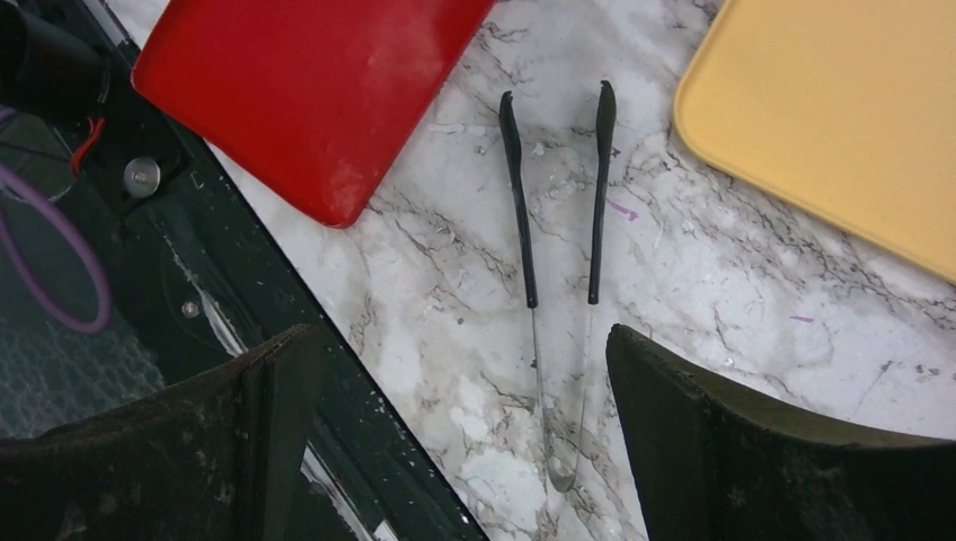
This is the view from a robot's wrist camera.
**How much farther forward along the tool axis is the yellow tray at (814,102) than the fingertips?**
around 17.2 centimetres

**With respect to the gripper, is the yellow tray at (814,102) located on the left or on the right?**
right

